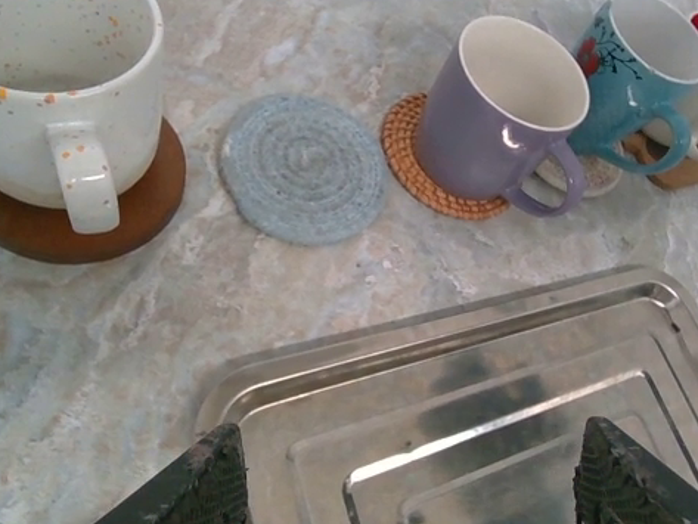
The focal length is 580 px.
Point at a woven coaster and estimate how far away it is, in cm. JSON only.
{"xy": [400, 124], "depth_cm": 40.3}
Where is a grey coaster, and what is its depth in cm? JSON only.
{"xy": [303, 169], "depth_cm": 35.6}
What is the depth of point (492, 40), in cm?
35.9
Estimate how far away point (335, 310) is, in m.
0.327
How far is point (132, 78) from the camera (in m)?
0.226
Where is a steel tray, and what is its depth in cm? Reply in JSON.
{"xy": [413, 445], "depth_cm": 30.6}
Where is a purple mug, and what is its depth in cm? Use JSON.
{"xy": [509, 95], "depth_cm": 39.2}
